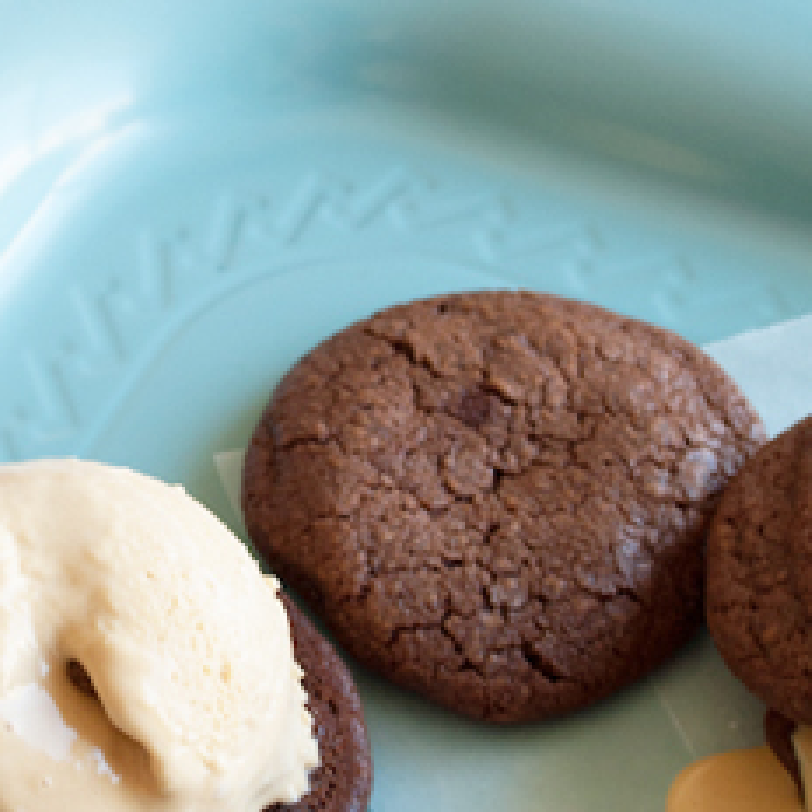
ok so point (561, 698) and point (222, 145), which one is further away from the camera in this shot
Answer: Point (222, 145).
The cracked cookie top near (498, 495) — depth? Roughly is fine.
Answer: About 43 centimeters from the camera.
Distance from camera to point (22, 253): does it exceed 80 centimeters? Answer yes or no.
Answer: No.
